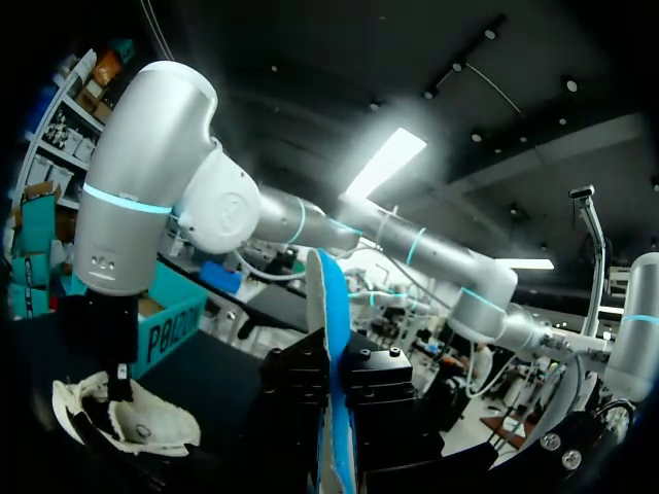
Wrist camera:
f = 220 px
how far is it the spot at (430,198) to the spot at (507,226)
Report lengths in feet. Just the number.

5.1

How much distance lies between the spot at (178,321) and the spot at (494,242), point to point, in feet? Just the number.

15.2

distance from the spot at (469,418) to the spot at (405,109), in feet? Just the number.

12.8

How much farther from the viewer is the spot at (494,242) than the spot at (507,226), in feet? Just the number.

1.9

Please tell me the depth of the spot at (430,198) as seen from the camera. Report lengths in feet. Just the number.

9.8

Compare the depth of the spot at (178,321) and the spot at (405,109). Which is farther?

spot at (405,109)

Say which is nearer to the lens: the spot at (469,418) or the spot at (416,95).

spot at (416,95)

